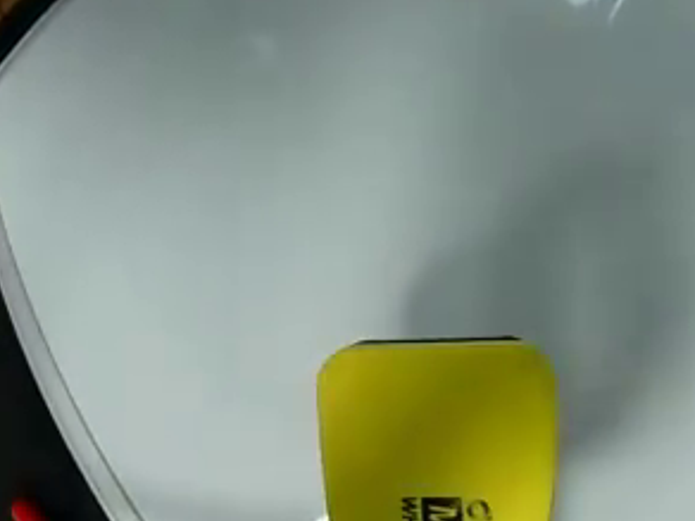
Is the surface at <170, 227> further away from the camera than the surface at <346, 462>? yes
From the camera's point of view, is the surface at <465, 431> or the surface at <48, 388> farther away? the surface at <48, 388>
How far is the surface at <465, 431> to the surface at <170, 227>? about 0.148 meters
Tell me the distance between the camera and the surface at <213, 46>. about 0.201 meters
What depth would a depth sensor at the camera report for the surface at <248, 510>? about 0.166 meters
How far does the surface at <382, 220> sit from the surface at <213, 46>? about 0.113 meters
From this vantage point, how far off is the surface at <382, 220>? about 0.169 meters
